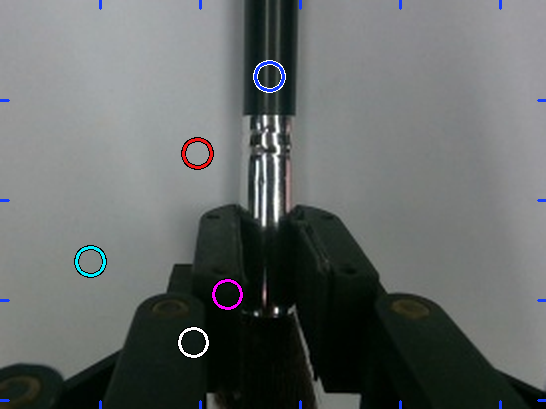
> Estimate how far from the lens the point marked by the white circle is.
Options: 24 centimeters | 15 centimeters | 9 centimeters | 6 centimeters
6 centimeters
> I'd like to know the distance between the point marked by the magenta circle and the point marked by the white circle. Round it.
1 centimeter
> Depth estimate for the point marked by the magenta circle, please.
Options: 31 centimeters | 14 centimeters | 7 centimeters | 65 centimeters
7 centimeters
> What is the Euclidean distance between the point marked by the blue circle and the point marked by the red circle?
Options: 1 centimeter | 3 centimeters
3 centimeters
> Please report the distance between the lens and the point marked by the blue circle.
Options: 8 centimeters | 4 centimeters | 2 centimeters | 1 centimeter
8 centimeters
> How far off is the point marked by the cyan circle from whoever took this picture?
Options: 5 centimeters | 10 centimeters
10 centimeters
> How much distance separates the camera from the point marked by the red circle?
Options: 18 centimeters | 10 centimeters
10 centimeters
